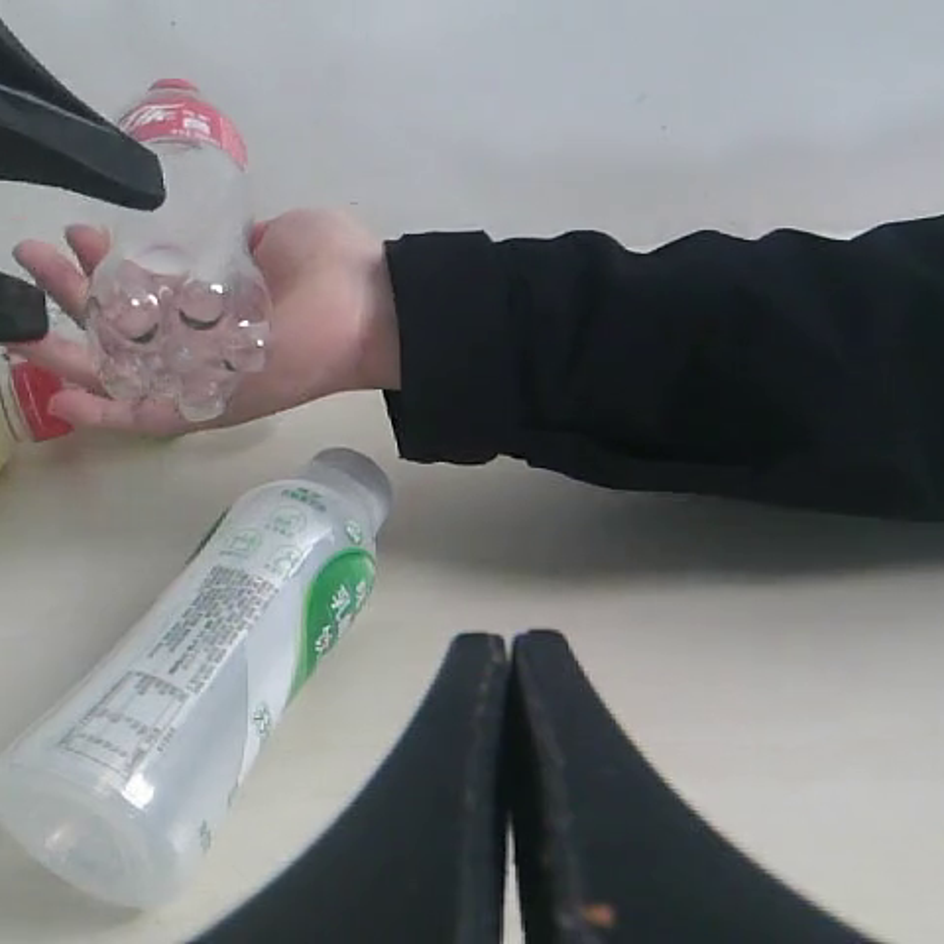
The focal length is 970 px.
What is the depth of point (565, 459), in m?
0.352
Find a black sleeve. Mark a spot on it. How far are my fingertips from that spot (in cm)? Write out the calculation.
Where the fingertips would meet: at (509, 706), depth ≈ 12.0 cm
Black sleeve: at (921, 368), depth ≈ 32.7 cm
Forward = object depth - fingertip depth = 32.7 - 12.0 = 20.7 cm
Right of the fingertips ≈ 14.1 cm
Down from the fingertips ≈ -5.6 cm
Distance = sqrt(forward^2 + right^2 + down^2) = sqrt(20.7^2 + 14.1^2 + (-5.6)^2) = 25.7 cm
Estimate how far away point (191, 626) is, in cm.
29.2
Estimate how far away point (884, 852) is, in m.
0.288
